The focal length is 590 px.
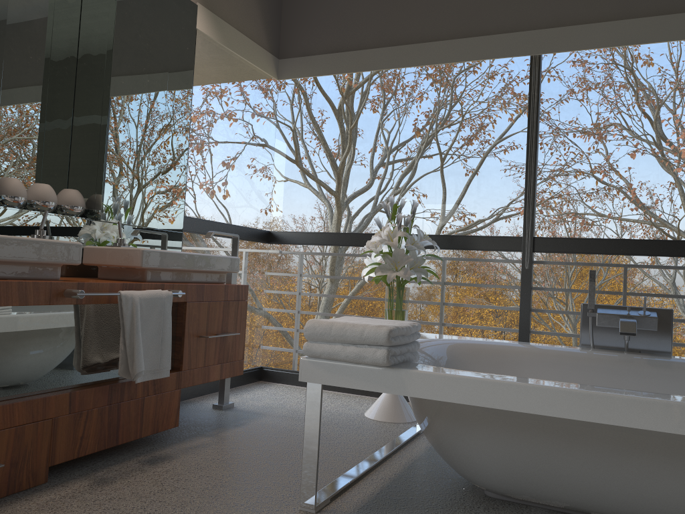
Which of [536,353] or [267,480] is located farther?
[536,353]

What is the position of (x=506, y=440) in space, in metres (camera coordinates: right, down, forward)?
(0.54, 0.62, 1.95)

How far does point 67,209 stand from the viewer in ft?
8.98

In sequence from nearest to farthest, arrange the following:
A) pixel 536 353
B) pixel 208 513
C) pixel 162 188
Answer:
pixel 208 513
pixel 536 353
pixel 162 188

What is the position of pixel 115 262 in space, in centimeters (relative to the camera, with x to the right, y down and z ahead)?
(-100, 5, 261)

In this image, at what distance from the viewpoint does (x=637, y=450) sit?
1.78 meters

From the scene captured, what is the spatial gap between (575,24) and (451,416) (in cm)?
261

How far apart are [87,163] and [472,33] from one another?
243 cm

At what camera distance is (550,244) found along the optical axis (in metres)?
3.52

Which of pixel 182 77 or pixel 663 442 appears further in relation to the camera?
pixel 182 77

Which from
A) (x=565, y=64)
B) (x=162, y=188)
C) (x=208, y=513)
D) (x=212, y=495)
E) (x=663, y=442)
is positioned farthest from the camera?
(x=565, y=64)

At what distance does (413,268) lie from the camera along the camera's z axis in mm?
3350

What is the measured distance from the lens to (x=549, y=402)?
167cm

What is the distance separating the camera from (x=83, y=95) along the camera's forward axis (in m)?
2.93

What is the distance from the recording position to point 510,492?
2077 mm

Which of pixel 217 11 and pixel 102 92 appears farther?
pixel 217 11

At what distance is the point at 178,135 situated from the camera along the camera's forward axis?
3347 mm

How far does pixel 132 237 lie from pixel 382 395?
1.61 metres

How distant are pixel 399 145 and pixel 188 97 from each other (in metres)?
16.5

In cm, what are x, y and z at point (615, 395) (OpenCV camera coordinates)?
(74, 39, 161)

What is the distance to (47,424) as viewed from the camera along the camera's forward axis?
2.07 m

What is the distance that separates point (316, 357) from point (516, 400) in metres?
0.66

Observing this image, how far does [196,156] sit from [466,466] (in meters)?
4.46
